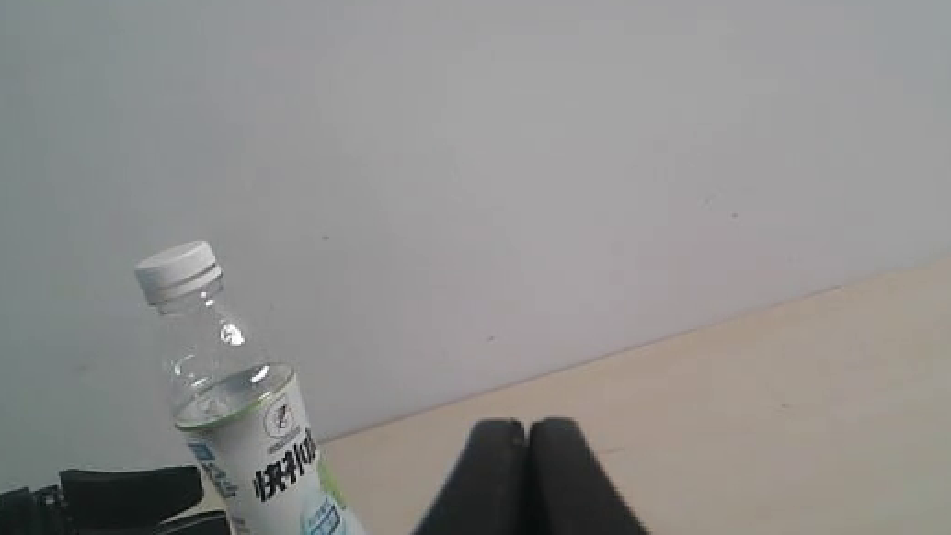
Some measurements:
Operator: From the camera's view, if the gripper moved a little rightward, would the space between it and the cap at column 177, row 273 get larger or smaller?
Robot: larger
Operator: Fill the blank with right or left so the sentence is correct for the camera view: 'The gripper is not to the ___ of the cap at column 177, row 273.'
Robot: left
